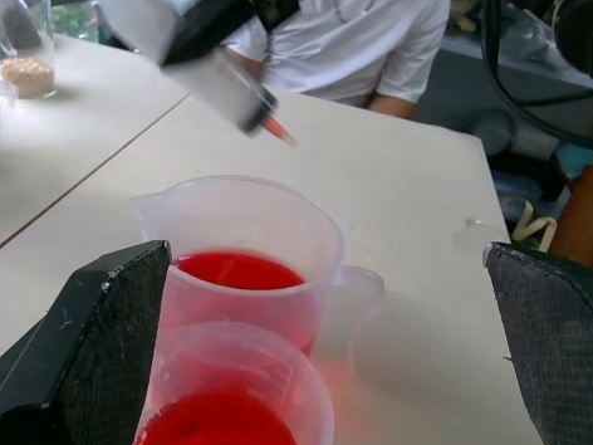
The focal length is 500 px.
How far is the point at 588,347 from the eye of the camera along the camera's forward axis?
69 millimetres

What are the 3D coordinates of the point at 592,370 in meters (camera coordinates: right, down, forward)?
(0.040, 0.020, 0.068)

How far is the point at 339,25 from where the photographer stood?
0.94 metres

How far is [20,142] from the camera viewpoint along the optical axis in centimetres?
45.0

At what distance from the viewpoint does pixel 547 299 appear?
79 millimetres

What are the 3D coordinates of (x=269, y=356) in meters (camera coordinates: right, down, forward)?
(-0.011, 0.056, 0.206)

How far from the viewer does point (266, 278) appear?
0.907 feet

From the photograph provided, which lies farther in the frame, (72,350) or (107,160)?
(107,160)

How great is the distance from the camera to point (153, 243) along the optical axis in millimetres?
99

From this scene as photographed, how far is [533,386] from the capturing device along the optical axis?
0.271 feet

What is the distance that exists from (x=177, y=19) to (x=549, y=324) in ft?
0.78

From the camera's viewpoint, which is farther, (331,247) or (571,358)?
(331,247)

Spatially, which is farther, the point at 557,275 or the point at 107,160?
the point at 107,160

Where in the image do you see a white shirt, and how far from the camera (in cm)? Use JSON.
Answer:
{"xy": [380, 6], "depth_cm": 92.3}

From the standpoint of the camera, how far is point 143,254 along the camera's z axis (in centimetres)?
8.8

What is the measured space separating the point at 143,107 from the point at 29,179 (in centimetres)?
19.5

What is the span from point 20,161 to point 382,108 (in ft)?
2.44

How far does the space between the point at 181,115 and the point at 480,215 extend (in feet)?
1.13
